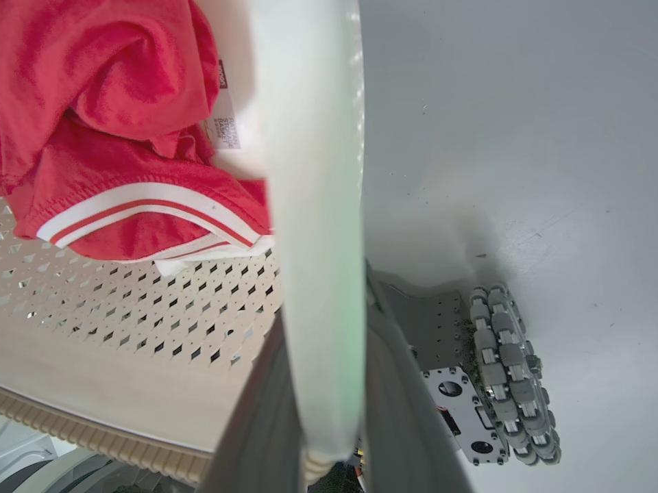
Distance, the spot at (382, 98) to the spot at (594, 375)?
A) 49.3 centimetres
B) 89.2 centimetres
-> A
Distance, the spot at (580, 137) to the spot at (493, 144)?
A) 18.4 centimetres
B) 2.0 centimetres
C) 4.2 centimetres
D) 8.8 centimetres
-> D
Distance, the spot at (635, 265) to the spot at (512, 204)?
A) 16.4 centimetres
B) 27.1 centimetres
C) 44.7 centimetres
-> A
How far does the spot at (512, 204) lie from the point of view of this shot?
A) 20.0 centimetres
B) 41.1 centimetres
-> B
Would you say the spot at (580, 137) sits under 70 centimetres away from the camera?
A) No
B) Yes
-> B
Of the spot at (493, 144) and the spot at (528, 295), which has the smaller depth?
A) the spot at (493, 144)
B) the spot at (528, 295)
-> A
